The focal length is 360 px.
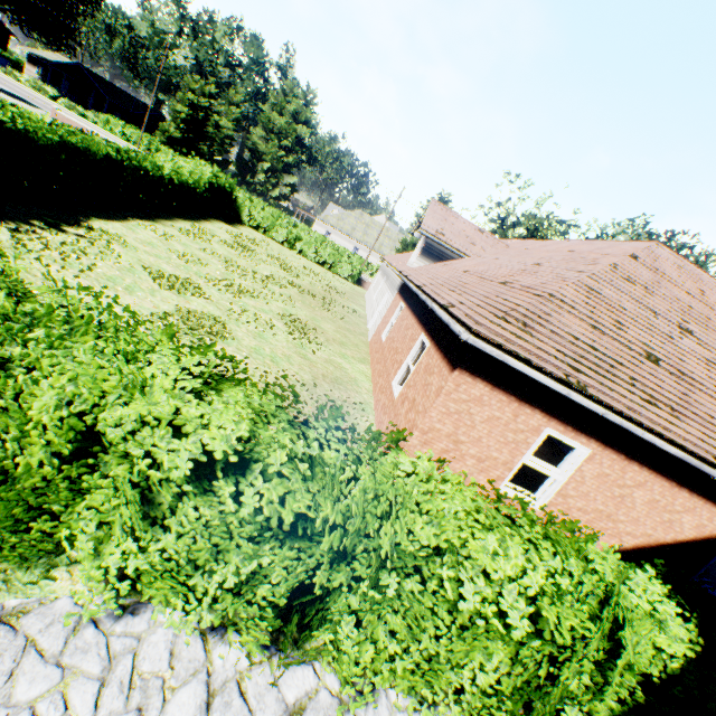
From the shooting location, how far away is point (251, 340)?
10.0 meters

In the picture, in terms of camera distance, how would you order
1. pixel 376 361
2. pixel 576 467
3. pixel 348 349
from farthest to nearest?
pixel 348 349 > pixel 376 361 > pixel 576 467

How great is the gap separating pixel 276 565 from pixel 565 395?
5.17 metres

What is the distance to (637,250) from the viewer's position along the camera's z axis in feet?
32.0

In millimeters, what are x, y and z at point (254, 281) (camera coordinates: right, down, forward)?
(-4648, -3442, 16078)

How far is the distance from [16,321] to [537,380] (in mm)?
6443

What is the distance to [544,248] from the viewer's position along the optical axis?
1393cm

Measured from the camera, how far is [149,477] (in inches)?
180

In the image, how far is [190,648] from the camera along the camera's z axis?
324cm

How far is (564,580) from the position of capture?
3188 mm

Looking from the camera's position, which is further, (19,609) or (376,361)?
(376,361)

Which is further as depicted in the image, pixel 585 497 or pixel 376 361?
pixel 376 361

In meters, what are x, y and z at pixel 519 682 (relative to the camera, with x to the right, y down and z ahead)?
(1.53, 3.07, 3.39)

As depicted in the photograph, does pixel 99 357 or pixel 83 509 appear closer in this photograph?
pixel 99 357

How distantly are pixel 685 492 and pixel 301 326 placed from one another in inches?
451

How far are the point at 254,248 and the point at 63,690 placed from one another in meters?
23.5

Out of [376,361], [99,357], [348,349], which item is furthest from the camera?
[348,349]

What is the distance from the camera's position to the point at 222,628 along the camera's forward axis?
11.5 ft

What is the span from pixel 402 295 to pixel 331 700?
1262 cm

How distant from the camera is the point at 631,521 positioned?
23.9 feet

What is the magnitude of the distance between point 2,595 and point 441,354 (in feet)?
21.9

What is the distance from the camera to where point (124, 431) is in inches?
101

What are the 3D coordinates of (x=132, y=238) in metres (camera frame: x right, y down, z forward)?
(-8.02, -4.24, 12.73)
